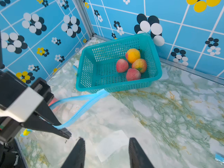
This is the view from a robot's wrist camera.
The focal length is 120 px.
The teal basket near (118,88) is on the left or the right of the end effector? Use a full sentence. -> Relative to my fingers, the teal basket near (118,88) is on my right.
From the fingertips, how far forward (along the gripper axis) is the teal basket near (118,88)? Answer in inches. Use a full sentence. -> The axial distance from the jaws to the teal basket near (118,88) is 14.5 inches.
